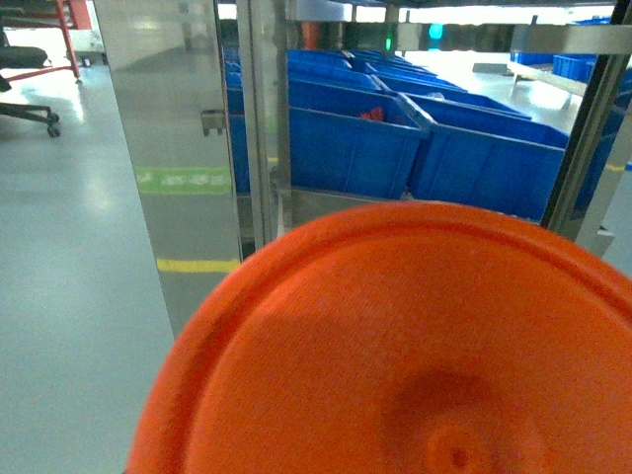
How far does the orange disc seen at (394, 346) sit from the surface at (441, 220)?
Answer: Roughly 0.033m.
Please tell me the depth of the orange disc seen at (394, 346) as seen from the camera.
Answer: Roughly 0.086m.
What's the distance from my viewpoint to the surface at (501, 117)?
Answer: It's about 1.136m away.
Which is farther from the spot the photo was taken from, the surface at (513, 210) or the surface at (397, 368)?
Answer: The surface at (513, 210) is deeper.
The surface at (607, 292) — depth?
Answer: Close to 0.091m.
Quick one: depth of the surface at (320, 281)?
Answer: 0.091m, roughly.
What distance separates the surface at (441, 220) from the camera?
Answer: Looks like 0.097m.
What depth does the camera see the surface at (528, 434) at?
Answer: The camera is 0.079m from the surface at (528, 434).
